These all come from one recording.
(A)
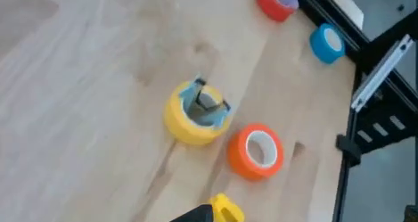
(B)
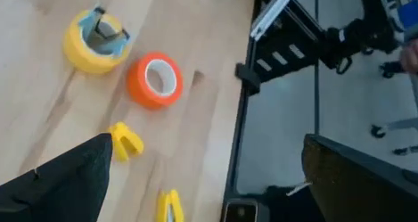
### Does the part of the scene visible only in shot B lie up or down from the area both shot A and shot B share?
down

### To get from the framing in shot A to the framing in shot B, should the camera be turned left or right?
right

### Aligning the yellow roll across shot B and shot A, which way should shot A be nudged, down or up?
up

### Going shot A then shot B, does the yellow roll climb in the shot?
yes

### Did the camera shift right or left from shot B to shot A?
left

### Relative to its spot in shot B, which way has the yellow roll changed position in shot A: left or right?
right

